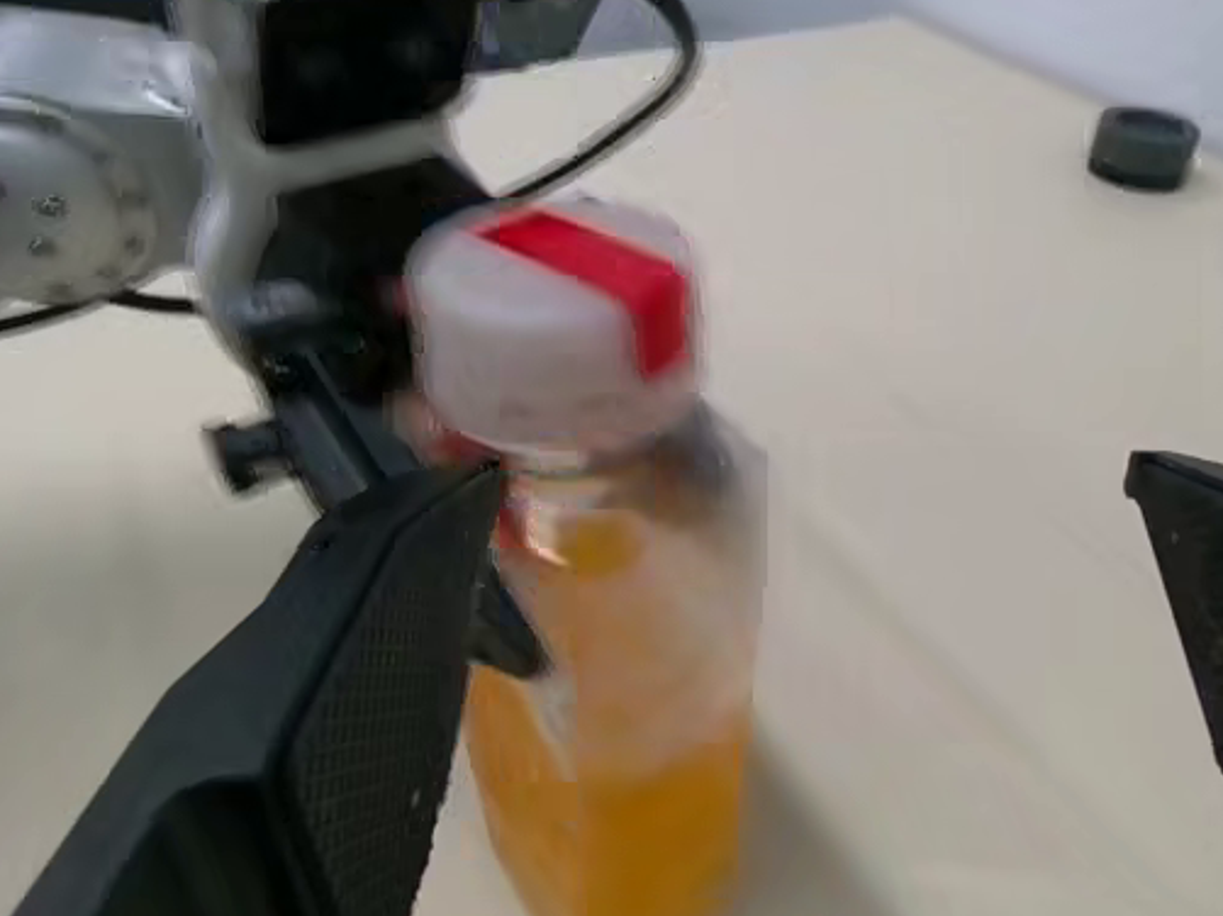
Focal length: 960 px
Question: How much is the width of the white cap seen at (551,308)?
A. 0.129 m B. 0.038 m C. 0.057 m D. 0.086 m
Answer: B

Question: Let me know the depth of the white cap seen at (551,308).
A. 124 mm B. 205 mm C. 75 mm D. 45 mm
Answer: A

